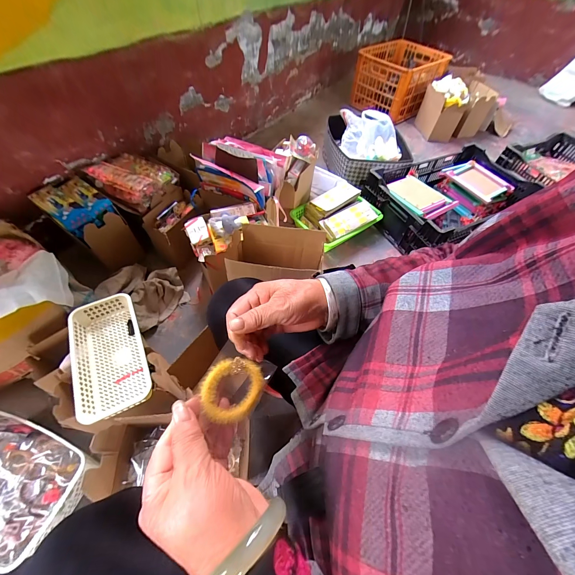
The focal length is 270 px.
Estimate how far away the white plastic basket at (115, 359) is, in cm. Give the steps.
Edges: (110, 296), (109, 418)
Actual span ≈ 26.4 cm
Span in pixels = √((110 - 109)² + (418 - 296)²) = 122 px
Depth = focal length · actual span / span in pixels = 270 · 26.4 / 122 = 58.4 cm
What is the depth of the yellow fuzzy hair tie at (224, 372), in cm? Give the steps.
Edges: (231, 358), (231, 424)
Actual span ≈ 6.2 cm
Span in pixels = 424 - 358 = 66 px
Depth = focal length · actual span / span in pixels = 270 · 6.2 / 66 = 25.4 cm
